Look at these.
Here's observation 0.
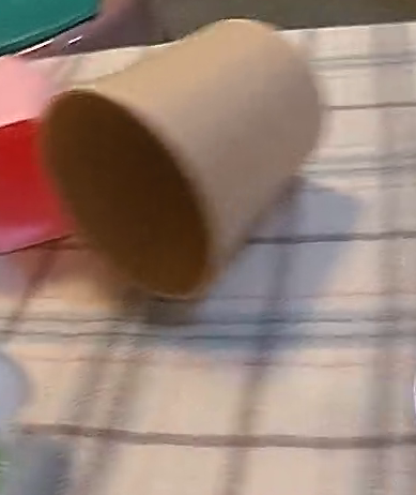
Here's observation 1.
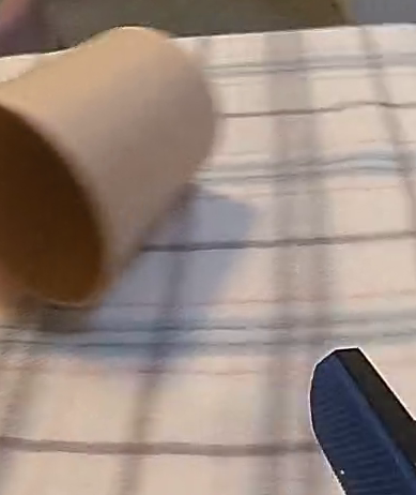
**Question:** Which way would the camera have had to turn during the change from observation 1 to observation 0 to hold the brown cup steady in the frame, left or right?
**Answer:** Right.

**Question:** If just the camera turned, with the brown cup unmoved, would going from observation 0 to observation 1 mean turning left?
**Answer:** No.

